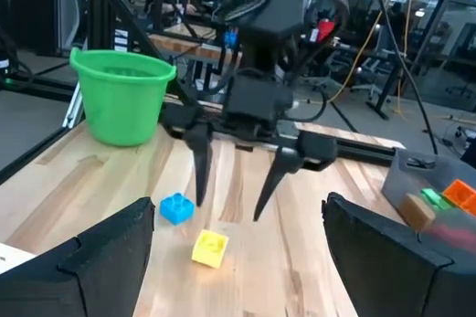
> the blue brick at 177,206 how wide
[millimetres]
40 mm
